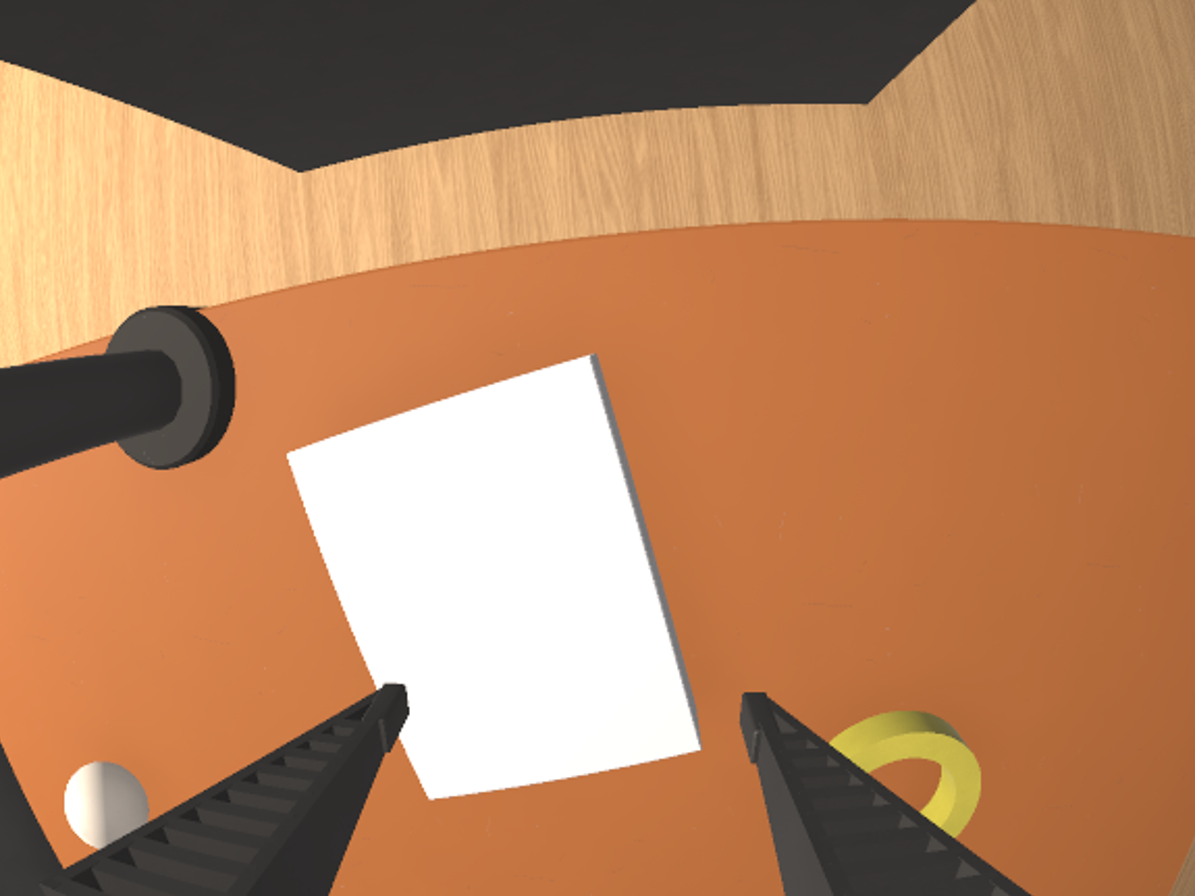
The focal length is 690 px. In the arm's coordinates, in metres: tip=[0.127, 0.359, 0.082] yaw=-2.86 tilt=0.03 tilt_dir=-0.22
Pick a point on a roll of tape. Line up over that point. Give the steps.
Roll of tape: pixel (919, 741)
Going straight down, the gripper lands at: (602, 539)
Offset right in the image ≈ 0.171 m
Offset up in the image ≈ -0.120 m
Image right, in the arm's axes = (cos(yaw), sin(yaw)) = (cos(-2.86), sin(-2.86)) = (-0.961, -0.278)
Image up, in the arm's axes = (-sin(yaw), cos(yaw)) = (0.278, -0.961)
Move = offset right * image right + offset up * image up = 0.171 * (-0.961, -0.278) + (-0.120) * (0.278, -0.961) = (-0.198, 0.068) m
Target = tip + move = (0.127, 0.359) + (-0.198, 0.068) = (-0.071, 0.427) m
Distance to move = sqrt((-0.198)^2 + 0.068^2) = 0.209 m
Already lined up (within 0.02 m)? 0.209 >= 0.02, so no
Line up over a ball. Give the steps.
Ball: pixel (104, 803)
Going straight down, the gripper lands at: (602, 539)
Offset right in the image ≈ -0.339 m
Offset up in the image ≈ -0.199 m
Image right, in the arm's axes = (cos(yaw), sin(yaw)) = (cos(-2.86), sin(-2.86)) = (-0.961, -0.278)
Image up, in the arm's axes = (-sin(yaw), cos(yaw)) = (0.278, -0.961)
Move = offset right * image right + offset up * image up = -0.339 * (-0.961, -0.278) + (-0.199) * (0.278, -0.961) = (0.270, 0.285) m
Target = tip + move = (0.127, 0.359) + (0.270, 0.285) = (0.397, 0.644) m
Distance to move = sqrt(0.270^2 + 0.285^2) = 0.393 m
Already lined up (within 0.02 m)? 0.393 >= 0.02, so no
